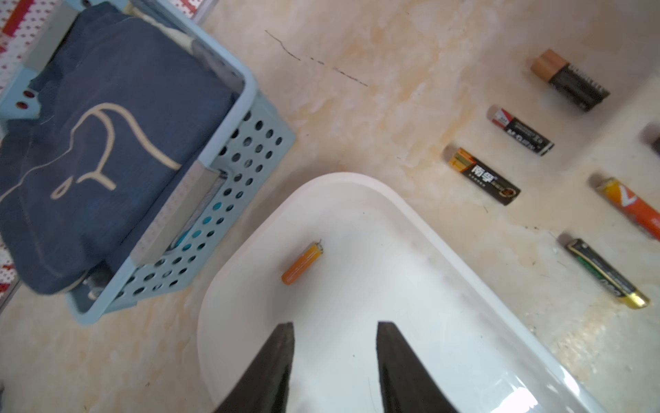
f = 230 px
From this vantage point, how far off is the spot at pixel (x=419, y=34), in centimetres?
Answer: 21.1 centimetres, roughly.
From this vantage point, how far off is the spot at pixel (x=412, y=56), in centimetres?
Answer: 21.0 centimetres, roughly.
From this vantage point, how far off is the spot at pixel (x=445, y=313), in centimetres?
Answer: 17.0 centimetres, roughly.
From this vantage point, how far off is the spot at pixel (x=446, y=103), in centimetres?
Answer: 19.5 centimetres, roughly.
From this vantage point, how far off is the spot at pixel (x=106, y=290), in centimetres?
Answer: 16.2 centimetres, roughly.
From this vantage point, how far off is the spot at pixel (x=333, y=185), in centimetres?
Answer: 14.5 centimetres, roughly.
